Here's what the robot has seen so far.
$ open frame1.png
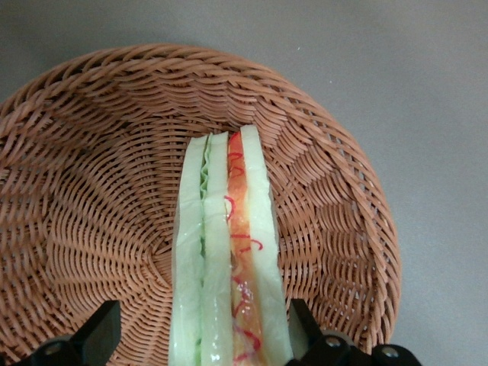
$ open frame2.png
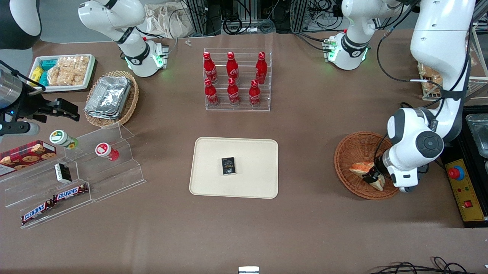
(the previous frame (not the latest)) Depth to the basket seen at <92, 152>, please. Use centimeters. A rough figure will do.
22 centimetres
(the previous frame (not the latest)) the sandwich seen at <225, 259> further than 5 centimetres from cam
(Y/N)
Y
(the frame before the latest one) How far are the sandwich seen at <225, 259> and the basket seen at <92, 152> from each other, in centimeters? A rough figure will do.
14 centimetres
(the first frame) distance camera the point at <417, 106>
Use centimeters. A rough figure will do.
22 centimetres
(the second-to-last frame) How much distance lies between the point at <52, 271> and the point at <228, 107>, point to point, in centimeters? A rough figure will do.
19 centimetres
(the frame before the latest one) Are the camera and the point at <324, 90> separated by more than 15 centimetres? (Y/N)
Y
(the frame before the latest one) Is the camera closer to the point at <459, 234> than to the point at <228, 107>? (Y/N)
N
